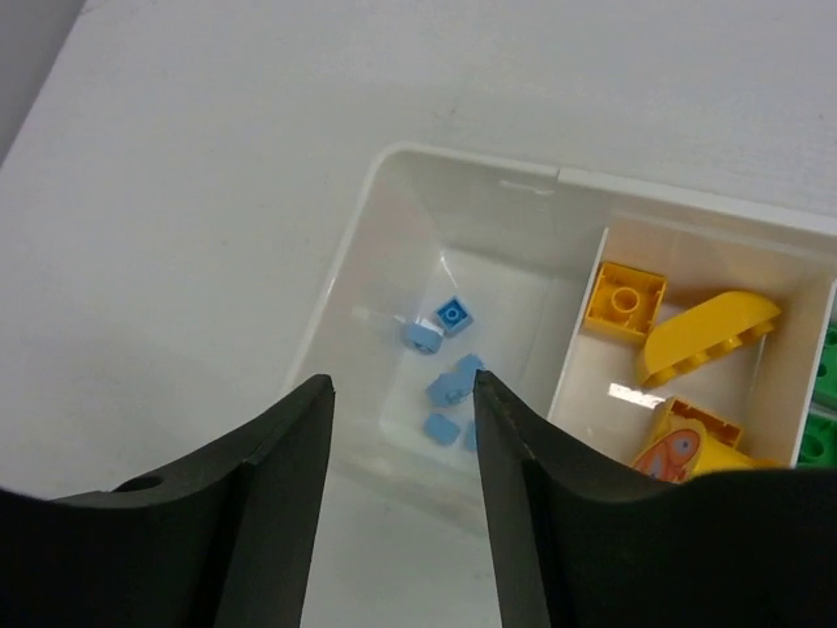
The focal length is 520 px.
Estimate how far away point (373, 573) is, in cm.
27.6
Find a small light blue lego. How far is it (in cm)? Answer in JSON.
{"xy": [440, 428], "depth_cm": 28.4}
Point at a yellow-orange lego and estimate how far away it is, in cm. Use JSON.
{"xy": [625, 297], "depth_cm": 25.5}
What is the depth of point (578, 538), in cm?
5.2
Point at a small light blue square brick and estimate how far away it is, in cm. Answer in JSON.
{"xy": [423, 339], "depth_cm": 28.9}
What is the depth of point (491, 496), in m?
0.114
